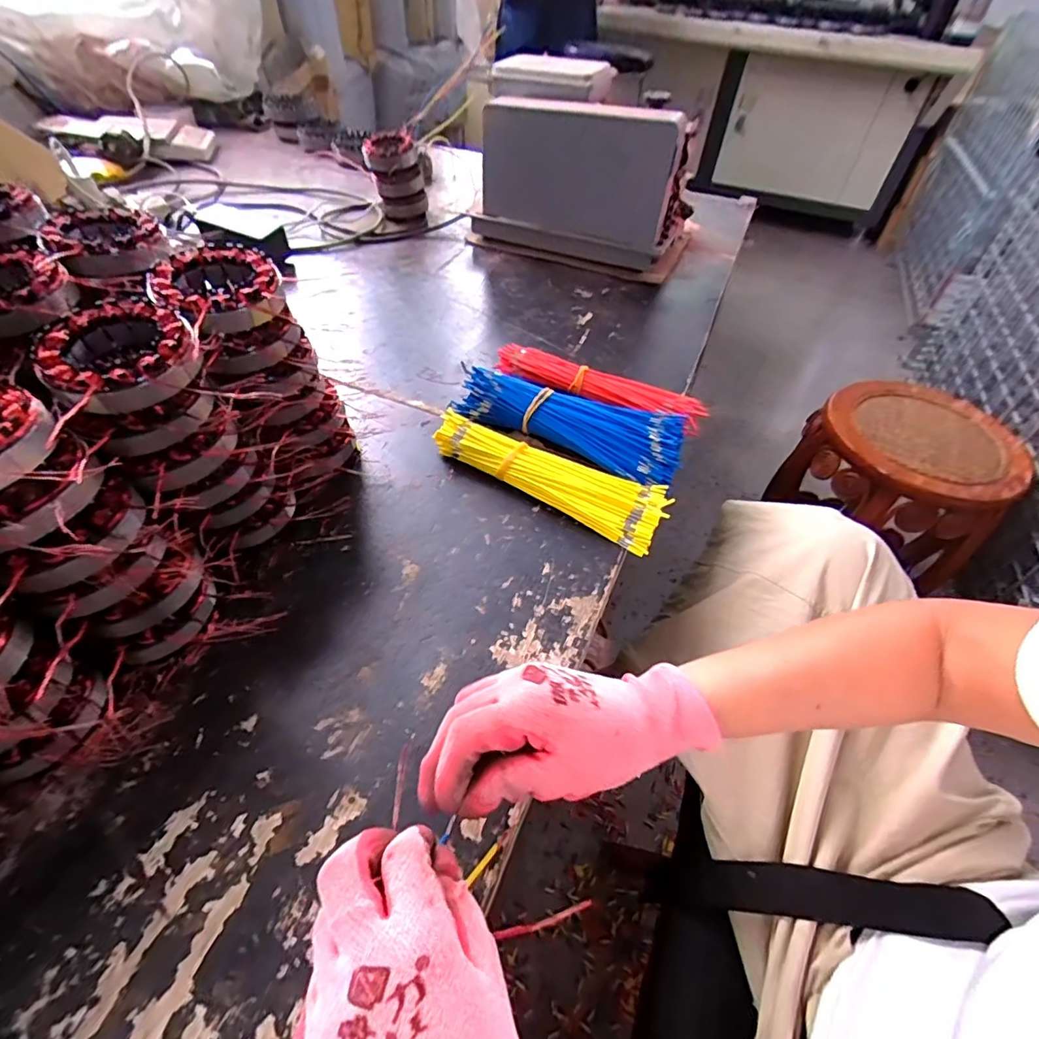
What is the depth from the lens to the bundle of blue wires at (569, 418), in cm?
55.5
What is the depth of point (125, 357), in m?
0.322
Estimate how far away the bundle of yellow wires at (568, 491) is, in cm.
51.0
